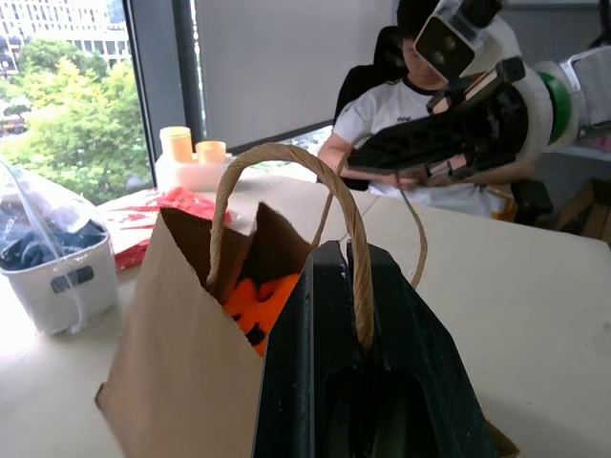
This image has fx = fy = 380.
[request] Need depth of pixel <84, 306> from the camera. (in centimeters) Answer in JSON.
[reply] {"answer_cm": 39.1}
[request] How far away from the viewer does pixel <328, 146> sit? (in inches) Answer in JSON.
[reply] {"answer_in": 45.0}
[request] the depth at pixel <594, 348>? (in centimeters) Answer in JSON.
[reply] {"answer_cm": 39.5}
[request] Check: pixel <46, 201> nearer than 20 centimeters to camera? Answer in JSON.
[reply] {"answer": false}
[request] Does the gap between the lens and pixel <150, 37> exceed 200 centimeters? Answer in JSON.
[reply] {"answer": false}
